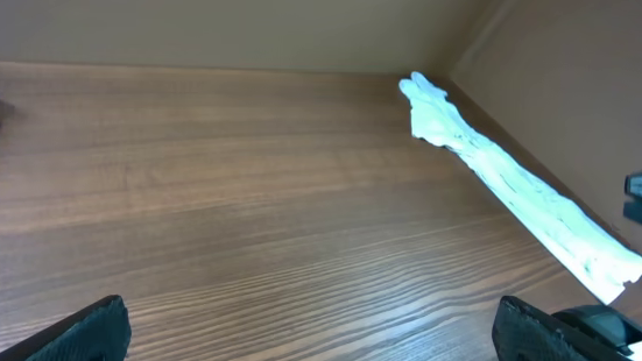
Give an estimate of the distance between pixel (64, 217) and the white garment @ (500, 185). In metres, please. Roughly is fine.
0.80

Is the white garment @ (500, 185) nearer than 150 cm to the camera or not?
yes

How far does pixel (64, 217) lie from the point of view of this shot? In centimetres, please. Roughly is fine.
47

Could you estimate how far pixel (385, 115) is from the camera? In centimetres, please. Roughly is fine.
89

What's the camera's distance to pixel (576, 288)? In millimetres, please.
674

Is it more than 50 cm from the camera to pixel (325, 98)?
yes

